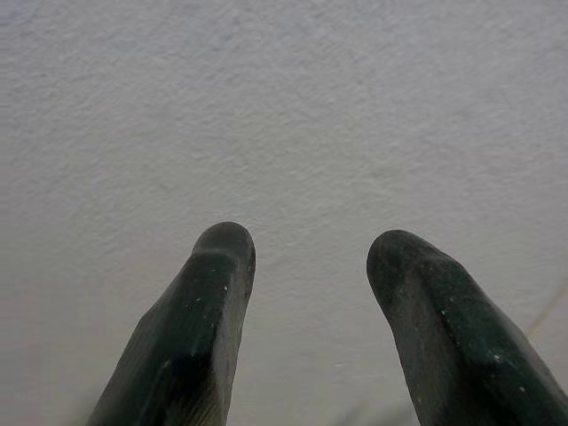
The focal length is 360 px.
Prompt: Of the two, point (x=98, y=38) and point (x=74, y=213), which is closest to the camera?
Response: Point (x=98, y=38).

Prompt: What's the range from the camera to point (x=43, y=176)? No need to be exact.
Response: Approx. 161 millimeters.

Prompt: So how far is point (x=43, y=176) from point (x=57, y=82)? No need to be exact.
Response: Approx. 46 millimeters.

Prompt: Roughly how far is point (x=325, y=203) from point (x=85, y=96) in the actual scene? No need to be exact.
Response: Approx. 114 millimeters.

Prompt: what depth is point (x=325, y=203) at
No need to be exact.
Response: Approx. 182 millimeters.

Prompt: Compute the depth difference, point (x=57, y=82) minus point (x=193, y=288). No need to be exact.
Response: Approx. 71 millimeters.

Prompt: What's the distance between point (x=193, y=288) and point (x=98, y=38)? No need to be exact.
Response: Approx. 112 millimeters.

